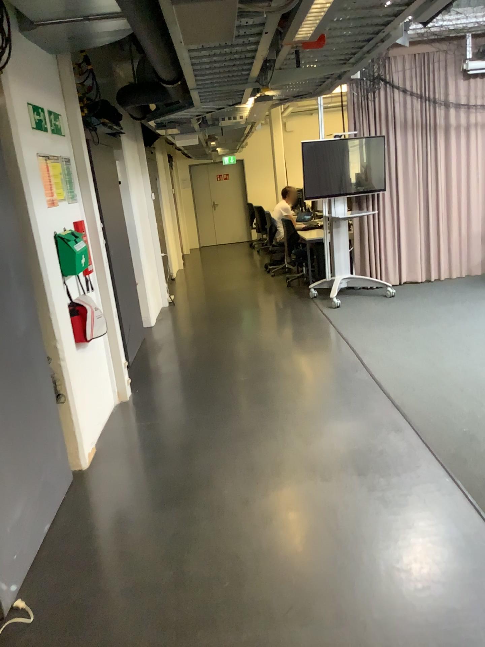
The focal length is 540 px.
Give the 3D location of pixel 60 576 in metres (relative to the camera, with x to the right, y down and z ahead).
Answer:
(-0.78, 1.13, 2.32)

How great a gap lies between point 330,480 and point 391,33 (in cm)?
225

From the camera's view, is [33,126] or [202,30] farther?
[33,126]

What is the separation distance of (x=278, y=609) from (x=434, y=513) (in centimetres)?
90

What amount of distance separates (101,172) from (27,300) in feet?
7.29

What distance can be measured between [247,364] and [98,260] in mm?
1660

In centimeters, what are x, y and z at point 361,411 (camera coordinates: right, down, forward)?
(80, 63, 356)

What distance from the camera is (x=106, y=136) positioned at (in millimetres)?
4707

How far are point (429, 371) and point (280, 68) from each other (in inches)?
96.3

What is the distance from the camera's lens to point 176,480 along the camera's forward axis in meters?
2.97

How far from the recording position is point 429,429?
320 centimetres

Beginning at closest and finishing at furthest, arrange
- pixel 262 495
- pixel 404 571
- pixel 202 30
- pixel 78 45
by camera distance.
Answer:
1. pixel 202 30
2. pixel 404 571
3. pixel 262 495
4. pixel 78 45

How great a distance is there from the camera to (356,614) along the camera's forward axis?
1.95m

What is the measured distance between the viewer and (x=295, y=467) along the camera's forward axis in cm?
297

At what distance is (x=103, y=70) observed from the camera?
3.74 metres

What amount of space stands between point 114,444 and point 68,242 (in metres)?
1.32

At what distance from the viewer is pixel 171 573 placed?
2.26 m

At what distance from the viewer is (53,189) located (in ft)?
10.5

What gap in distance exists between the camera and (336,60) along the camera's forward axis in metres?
2.91

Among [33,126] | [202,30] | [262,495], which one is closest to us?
[202,30]

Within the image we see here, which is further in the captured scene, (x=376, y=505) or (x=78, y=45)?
(x=78, y=45)

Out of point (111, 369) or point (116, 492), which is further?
point (111, 369)

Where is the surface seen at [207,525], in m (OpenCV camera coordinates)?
(-0.16, 0.99, 2.54)
